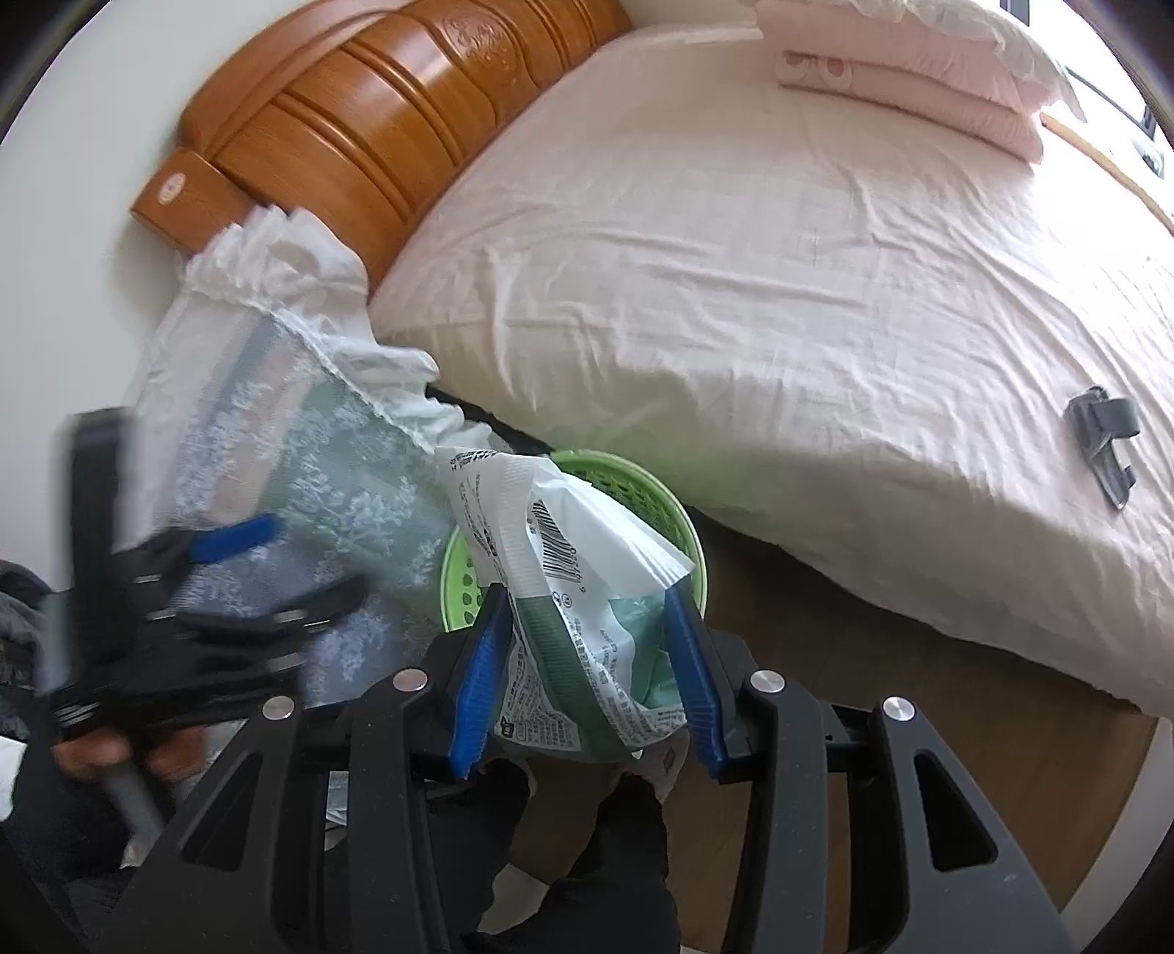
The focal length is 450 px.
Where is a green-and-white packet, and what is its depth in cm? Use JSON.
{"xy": [588, 687], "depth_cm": 10.8}
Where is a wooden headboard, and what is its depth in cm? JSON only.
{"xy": [373, 147], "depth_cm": 59.0}
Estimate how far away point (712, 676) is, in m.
0.077
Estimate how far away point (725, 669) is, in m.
0.079
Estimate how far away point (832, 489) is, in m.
0.405
